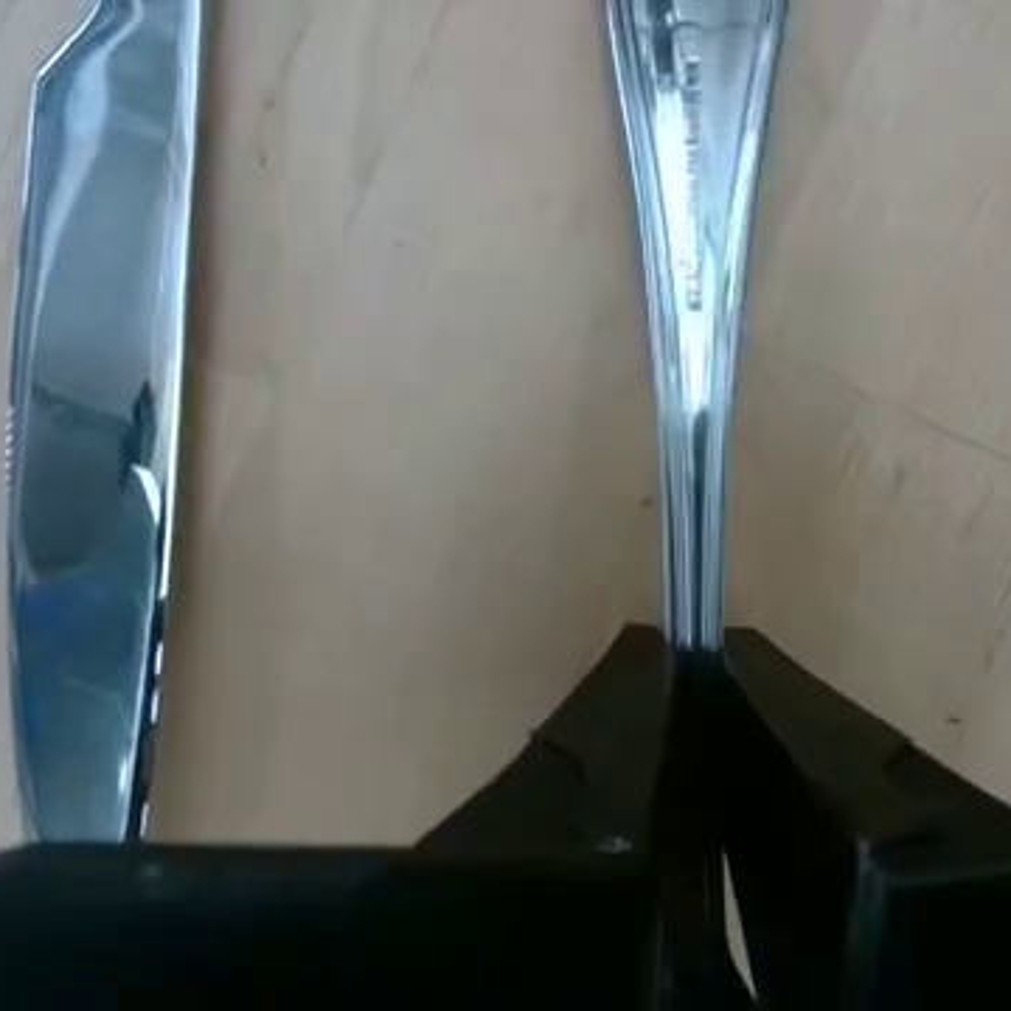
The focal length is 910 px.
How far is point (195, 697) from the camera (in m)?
0.102
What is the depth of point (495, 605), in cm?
10.4
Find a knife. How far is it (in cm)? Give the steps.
Pixel: (91, 447)
Opposite edges: (11, 414), (179, 423)
Size in pixels = sqrt((179 - 11)^2 + (423 - 414)^2) = 168 px
Physical size: about 1.9 cm
Depth = focal length * physical size / size in pixels = 910 * 1.9 / 168 = 10.3 cm
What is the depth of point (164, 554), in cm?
10.0
